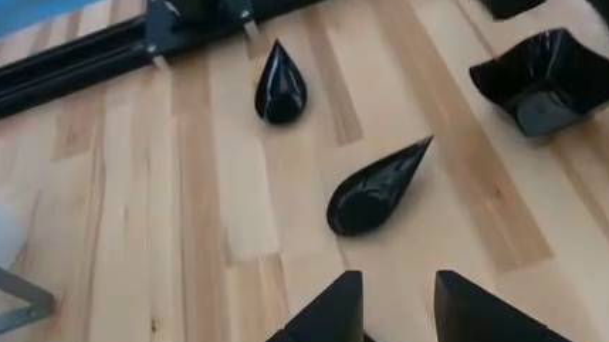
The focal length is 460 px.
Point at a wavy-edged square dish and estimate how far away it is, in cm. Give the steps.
Position in the image: (554, 81)
Opposite edges: (528, 37), (573, 122)
Size in pixels = √((573 - 528)² + (122 - 37)²) = 96 px
Physical size ≈ 7.4 cm
Distance from the camera = focal length × physical size / size in pixels = 460 × 7.4 / 96 = 35.5 cm
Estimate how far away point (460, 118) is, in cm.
37.3
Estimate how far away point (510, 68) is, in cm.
34.8
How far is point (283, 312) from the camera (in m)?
0.315
